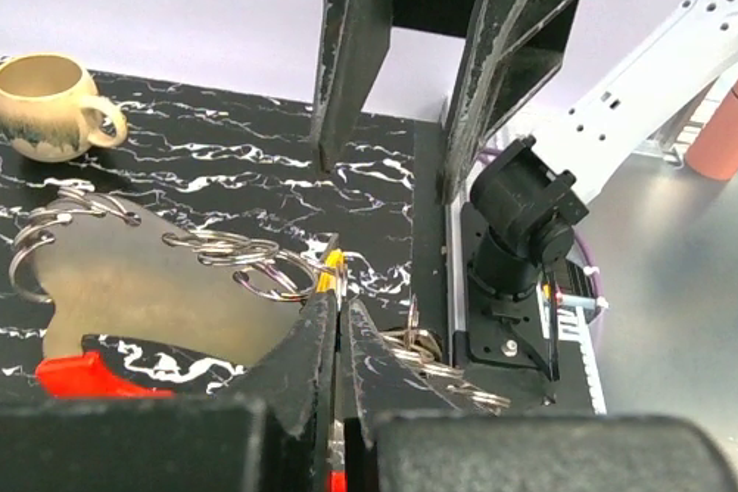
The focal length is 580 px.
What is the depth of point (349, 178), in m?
0.652
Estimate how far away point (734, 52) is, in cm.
40.9
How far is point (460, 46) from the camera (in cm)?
72.9
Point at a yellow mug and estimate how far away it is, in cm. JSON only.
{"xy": [47, 108], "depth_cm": 54.4}
